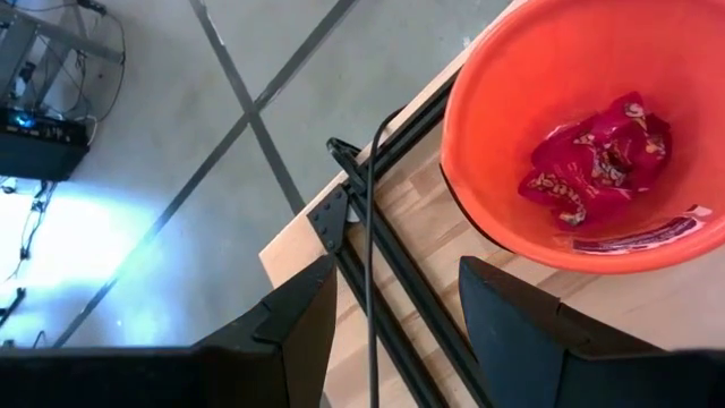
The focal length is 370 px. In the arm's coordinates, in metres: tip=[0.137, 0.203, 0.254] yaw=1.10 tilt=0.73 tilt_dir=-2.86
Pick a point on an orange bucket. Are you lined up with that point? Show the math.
Orange bucket: pixel (572, 52)
Spot straight below the gripper: (530, 269)
Gap right in the picture: about 0.049 m
Gap up in the picture: about 0.145 m
Picture right, in the arm's axes = (cos(yaw), sin(yaw)) = (cos(1.10), sin(1.10)) = (0.454, 0.891)
Picture up, in the arm's axes = (-sin(yaw), cos(yaw)) = (-0.891, 0.454)
Move = gap right * picture right + gap up * picture up = 0.049 * (0.454, 0.891) + 0.145 * (-0.891, 0.454) = (-0.107, 0.109) m
Target = tip + move = (0.137, 0.203) + (-0.107, 0.109) = (0.030, 0.312) m
Length of the move = sqrt((-0.107)^2 + 0.109^2) = 0.153 m
Lined up (within 0.02 m)? 0.153 >= 0.02, so no
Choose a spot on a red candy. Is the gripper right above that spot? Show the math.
Red candy: pixel (600, 159)
Spot straight below the gripper: (530, 269)
Gap right in the picture: about 0.061 m
Gap up in the picture: about 0.083 m
Picture right, in the arm's axes = (cos(yaw), sin(yaw)) = (cos(1.10), sin(1.10)) = (0.454, 0.891)
Picture up, in the arm's axes = (-sin(yaw), cos(yaw)) = (-0.891, 0.454)
Move = gap right * picture right + gap up * picture up = 0.061 * (0.454, 0.891) + 0.083 * (-0.891, 0.454) = (-0.046, 0.092) m
Target = tip + move = (0.137, 0.203) + (-0.046, 0.092) = (0.091, 0.295) m
Length of the move = sqrt((-0.046)^2 + 0.092^2) = 0.103 m
Lined up (within 0.02 m)? 0.103 >= 0.02, so no
